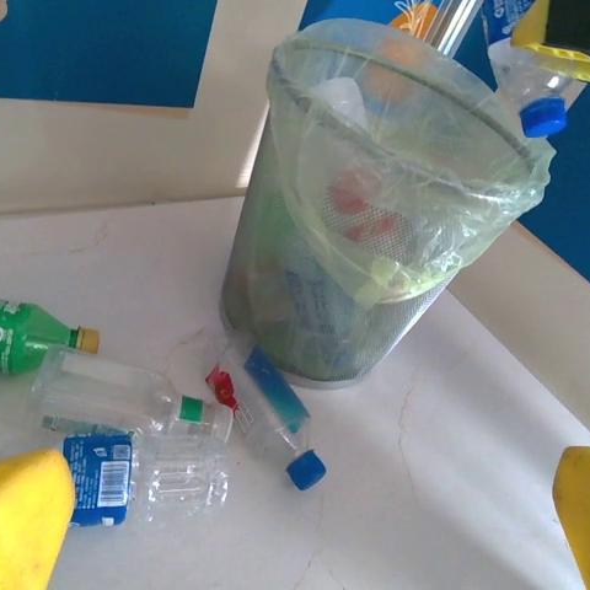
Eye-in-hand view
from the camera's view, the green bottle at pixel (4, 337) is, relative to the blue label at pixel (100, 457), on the left.
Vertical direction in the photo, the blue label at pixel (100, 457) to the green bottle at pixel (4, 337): up.
